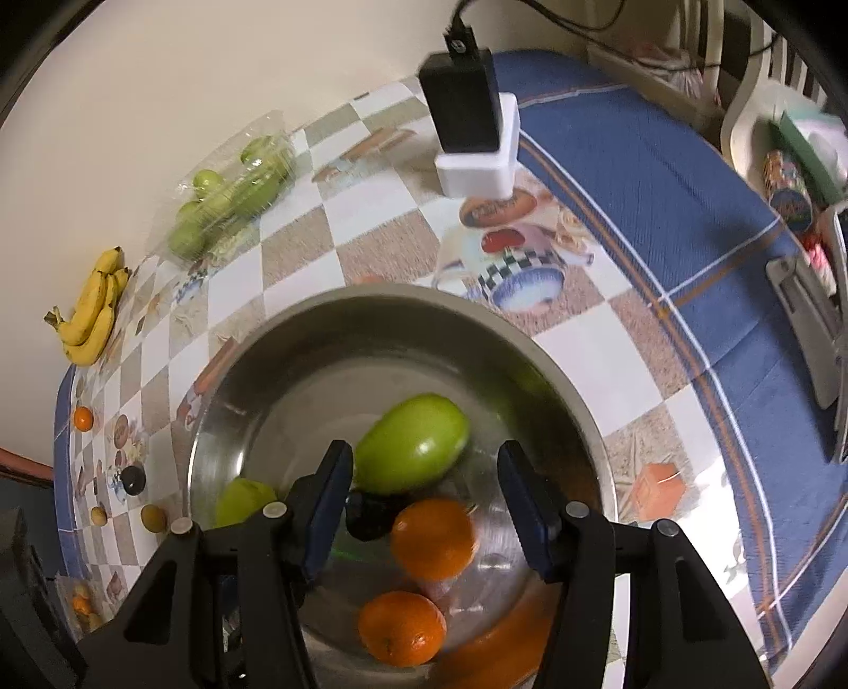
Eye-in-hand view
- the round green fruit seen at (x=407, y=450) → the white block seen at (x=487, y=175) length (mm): 167
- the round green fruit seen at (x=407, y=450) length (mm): 55
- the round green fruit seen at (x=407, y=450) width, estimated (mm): 36
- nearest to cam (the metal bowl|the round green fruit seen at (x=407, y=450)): round green fruit
